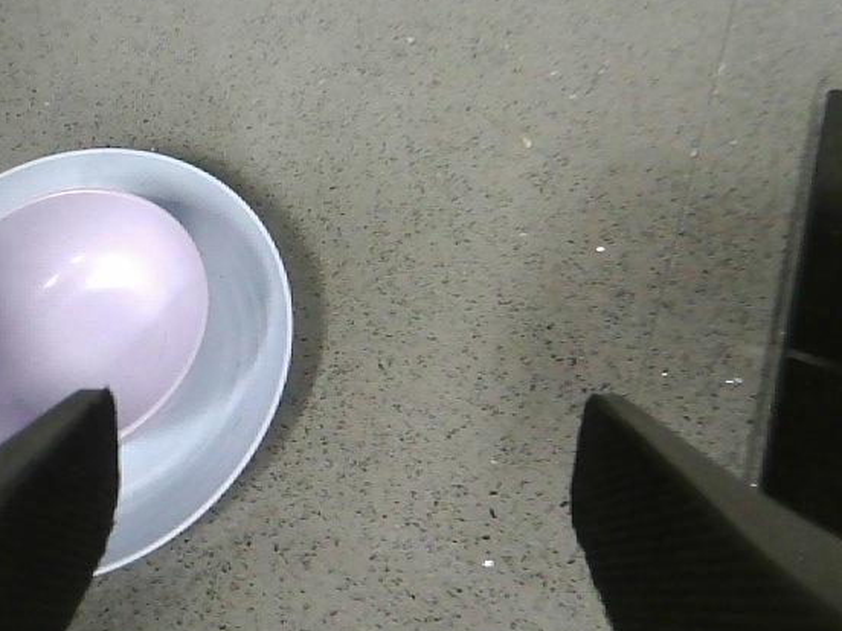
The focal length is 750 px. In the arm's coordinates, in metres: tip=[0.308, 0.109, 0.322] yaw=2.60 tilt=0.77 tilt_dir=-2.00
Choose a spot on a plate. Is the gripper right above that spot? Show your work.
Plate: at (192, 448)
Going straight down, the gripper lands at: (403, 535)
Gap right in the picture ≈ -0.103 m
Gap up in the picture ≈ 0.039 m
Picture right, in the arm's axes = (cos(yaw), sin(yaw)) = (cos(2.60), sin(2.60)) = (-0.857, 0.516)
Picture up, in the arm's axes = (-sin(yaw), cos(yaw)) = (-0.516, -0.857)
Move = gap right * picture right + gap up * picture up = -0.103 * (-0.857, 0.516) + 0.039 * (-0.516, -0.857) = (0.068, -0.087) m
Target = tip + move = (0.308, 0.109) + (0.068, -0.087) = (0.376, 0.022) m
Length of the move = sqrt(0.068^2 + (-0.087)^2) = 0.110 m
Lined up (within 0.02 m)? 0.110 >= 0.02, so no
